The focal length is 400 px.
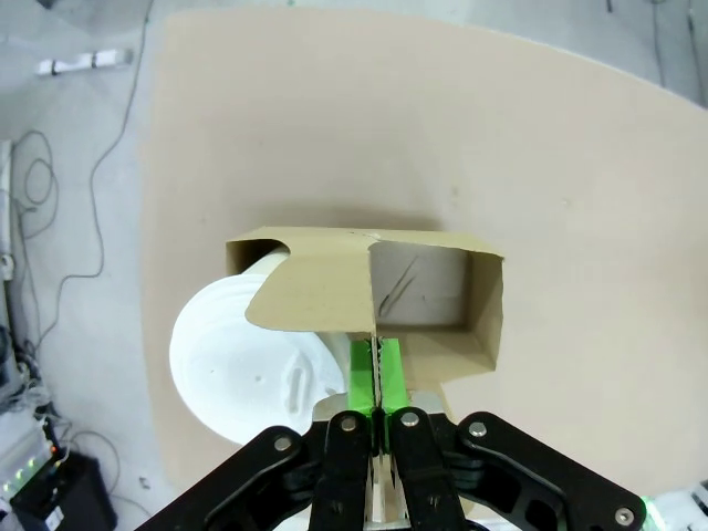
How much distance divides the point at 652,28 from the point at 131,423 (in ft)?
8.853

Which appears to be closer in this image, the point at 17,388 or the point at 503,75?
the point at 503,75

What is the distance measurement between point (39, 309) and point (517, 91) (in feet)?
6.337

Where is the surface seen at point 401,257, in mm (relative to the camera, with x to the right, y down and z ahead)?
(45, -14, 382)

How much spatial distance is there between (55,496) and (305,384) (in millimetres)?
1910

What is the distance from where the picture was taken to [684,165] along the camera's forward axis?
0.361 metres

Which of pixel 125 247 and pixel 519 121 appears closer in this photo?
pixel 519 121

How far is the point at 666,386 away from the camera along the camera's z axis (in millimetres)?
423

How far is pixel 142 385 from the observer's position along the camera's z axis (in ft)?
4.718

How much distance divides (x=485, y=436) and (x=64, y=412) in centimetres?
211.8

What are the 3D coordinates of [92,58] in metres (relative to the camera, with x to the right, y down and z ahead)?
(-1.035, -0.845, 1.186)

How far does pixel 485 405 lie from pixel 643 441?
0.955 ft

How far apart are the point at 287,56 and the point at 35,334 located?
1849 mm

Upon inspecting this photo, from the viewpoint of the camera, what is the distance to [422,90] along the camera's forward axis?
1.179 feet

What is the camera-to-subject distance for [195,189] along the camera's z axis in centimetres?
38.7

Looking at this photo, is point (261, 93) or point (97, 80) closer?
point (261, 93)

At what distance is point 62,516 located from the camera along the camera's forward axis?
3.935ft

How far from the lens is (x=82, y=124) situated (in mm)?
1244

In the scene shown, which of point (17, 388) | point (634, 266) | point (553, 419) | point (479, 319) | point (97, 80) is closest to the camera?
point (479, 319)

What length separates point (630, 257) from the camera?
15.27 inches

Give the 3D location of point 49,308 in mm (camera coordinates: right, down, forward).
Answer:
(-1342, 162, 1404)

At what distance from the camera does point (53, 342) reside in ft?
4.709

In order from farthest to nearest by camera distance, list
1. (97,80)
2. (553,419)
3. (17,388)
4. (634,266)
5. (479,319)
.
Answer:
(17,388) → (97,80) → (553,419) → (634,266) → (479,319)
